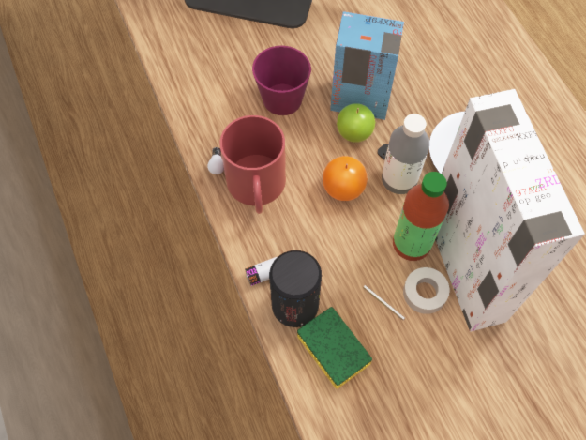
which of the sponge at (334, 347) and pixel (147, 157) does the camera see from farther away
pixel (147, 157)
Pixel (168, 144) or pixel (261, 142), farther from camera?
pixel (168, 144)
What's the straight distance from the sponge at (334, 347) over to the battery at (259, 272)?
about 5.9 inches
Which one's nearer, the bottle at (421, 218) or pixel (380, 187)?
the bottle at (421, 218)
Find the depth of the battery at (259, 272).
about 37.5 inches
